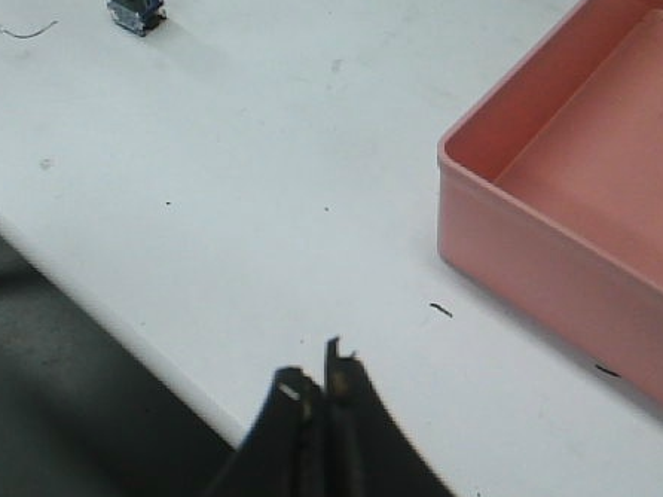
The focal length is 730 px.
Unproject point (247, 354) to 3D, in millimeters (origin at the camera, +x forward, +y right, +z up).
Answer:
(430, -49, -62)

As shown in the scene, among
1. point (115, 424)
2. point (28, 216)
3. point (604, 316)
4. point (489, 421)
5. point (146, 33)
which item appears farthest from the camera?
point (115, 424)

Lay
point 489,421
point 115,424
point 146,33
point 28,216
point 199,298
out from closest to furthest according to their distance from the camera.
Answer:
point 489,421, point 199,298, point 28,216, point 146,33, point 115,424

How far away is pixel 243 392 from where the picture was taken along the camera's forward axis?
41.8 centimetres

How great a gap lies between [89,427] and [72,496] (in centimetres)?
10.4

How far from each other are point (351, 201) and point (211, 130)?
0.387 ft

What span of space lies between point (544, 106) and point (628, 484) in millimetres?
239

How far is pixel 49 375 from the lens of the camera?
1.215m

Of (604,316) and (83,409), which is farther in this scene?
(83,409)

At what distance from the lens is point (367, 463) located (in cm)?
8.4

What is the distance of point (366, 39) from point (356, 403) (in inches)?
20.08

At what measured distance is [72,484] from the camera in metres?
1.122

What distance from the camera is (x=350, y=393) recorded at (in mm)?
101

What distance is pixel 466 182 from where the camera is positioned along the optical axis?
37.8 cm

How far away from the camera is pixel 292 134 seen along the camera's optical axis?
52.1 centimetres

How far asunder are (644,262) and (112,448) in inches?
36.46

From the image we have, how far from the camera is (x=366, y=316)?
1.457 feet

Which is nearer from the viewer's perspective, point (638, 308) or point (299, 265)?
point (638, 308)

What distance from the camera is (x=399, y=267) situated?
462 millimetres

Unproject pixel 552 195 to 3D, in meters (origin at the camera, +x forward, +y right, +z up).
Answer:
(0.484, 0.144, 0.035)

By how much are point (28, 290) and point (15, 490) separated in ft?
1.141

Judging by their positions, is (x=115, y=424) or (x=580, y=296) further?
(x=115, y=424)

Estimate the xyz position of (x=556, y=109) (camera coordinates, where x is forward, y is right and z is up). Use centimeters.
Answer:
(51.7, 15.8, 9.8)
